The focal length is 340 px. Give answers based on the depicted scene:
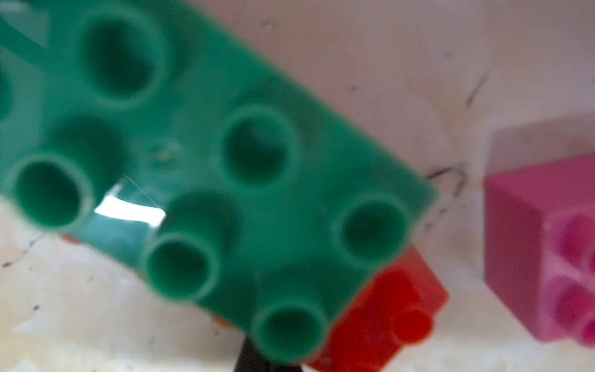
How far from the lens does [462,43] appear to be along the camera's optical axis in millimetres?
81

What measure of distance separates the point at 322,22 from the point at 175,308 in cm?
8.3

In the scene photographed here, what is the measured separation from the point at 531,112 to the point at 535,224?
27 mm

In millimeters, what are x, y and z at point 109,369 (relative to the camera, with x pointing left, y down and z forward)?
(59, 53, 104)

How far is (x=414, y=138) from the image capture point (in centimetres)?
8.8

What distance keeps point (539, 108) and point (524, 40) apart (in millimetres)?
17

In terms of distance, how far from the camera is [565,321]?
83 millimetres

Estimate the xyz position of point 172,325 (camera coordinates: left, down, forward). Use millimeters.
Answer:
(38, 39, 101)

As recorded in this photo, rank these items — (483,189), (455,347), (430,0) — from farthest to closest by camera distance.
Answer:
1. (455,347)
2. (483,189)
3. (430,0)

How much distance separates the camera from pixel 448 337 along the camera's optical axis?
0.378 feet

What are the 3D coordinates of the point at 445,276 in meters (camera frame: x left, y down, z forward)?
(-0.042, 0.024, 0.107)

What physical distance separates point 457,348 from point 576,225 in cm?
5.7

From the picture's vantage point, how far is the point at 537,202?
80 mm

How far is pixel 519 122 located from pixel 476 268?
0.041 m

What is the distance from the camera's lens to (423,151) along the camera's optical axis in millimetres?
90

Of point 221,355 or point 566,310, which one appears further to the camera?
point 221,355

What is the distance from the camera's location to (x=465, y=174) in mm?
94

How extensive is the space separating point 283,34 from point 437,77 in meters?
0.038

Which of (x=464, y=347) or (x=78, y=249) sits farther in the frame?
(x=464, y=347)

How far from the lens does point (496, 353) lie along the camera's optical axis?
12.0 cm

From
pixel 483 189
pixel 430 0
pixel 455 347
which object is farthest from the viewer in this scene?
pixel 455 347

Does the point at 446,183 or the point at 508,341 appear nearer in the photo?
the point at 446,183

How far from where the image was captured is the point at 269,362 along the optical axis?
0.279 feet
